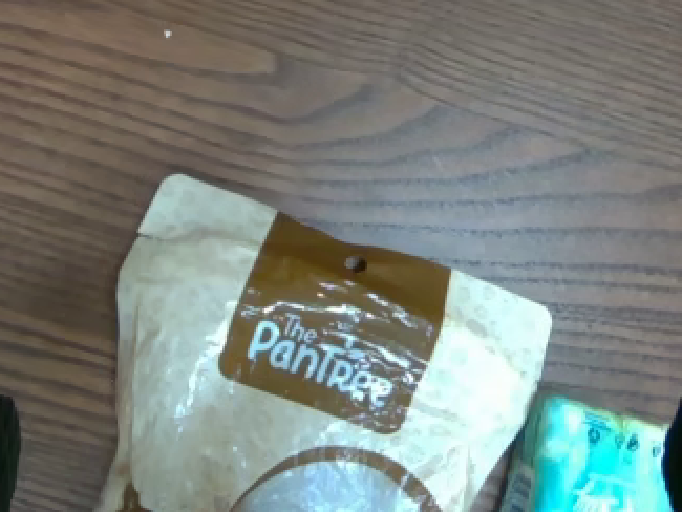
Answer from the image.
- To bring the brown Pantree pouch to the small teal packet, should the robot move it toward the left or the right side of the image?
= right
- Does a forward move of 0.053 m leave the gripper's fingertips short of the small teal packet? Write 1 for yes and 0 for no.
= 1
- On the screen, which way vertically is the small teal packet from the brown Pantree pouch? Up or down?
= down
